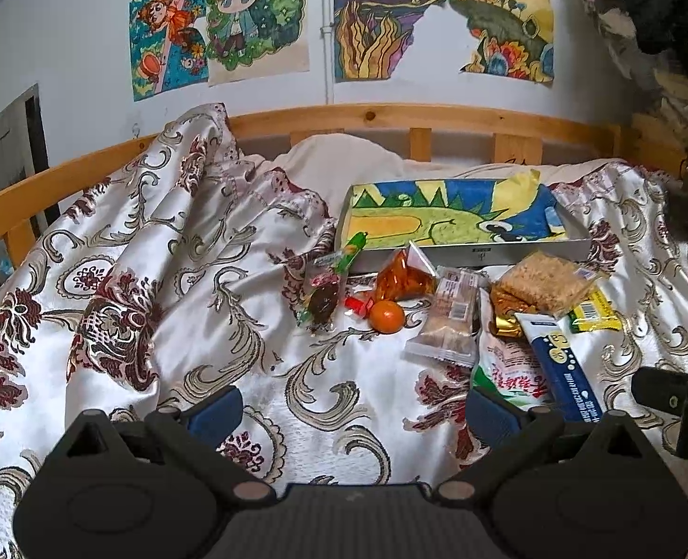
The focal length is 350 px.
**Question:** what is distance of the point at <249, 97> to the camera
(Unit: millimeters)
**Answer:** About 748 mm

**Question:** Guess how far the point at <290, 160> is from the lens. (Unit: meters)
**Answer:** About 0.634 m

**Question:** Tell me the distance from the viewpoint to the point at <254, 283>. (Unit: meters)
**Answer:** About 0.351 m

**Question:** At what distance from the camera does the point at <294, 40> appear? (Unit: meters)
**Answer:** About 0.673 m

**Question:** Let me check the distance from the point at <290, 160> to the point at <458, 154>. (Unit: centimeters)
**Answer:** About 37.0 cm

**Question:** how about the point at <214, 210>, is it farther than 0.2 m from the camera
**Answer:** Yep

